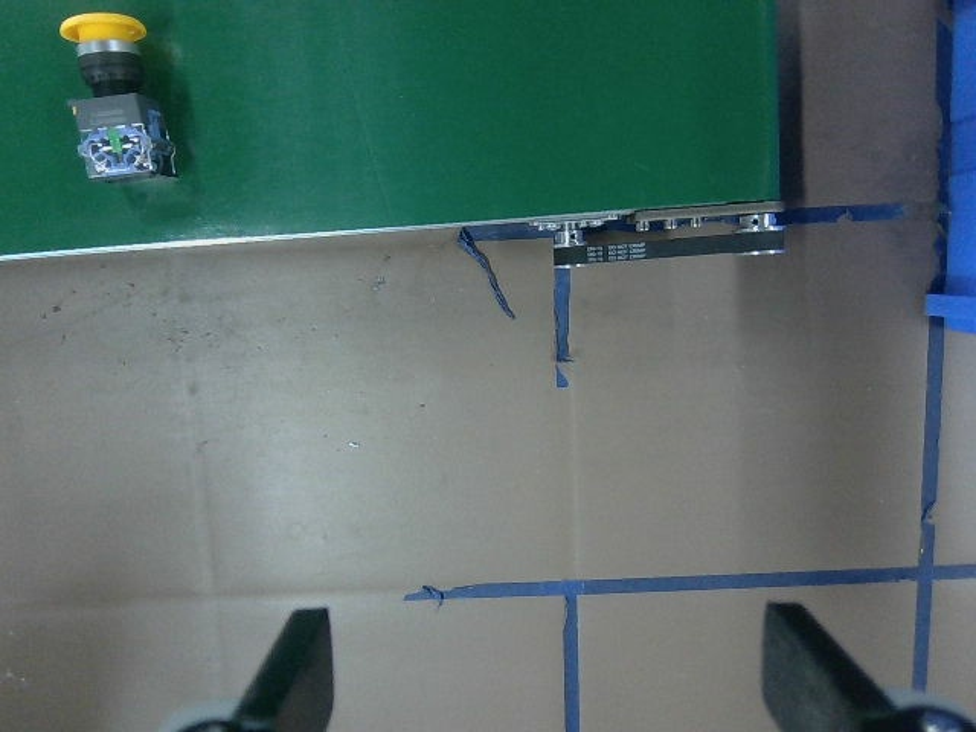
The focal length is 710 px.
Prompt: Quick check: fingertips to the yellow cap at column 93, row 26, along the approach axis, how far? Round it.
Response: Estimated 0.22 meters.

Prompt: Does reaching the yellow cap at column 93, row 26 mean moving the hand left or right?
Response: left

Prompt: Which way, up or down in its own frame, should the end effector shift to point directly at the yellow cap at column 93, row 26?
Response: Move up.

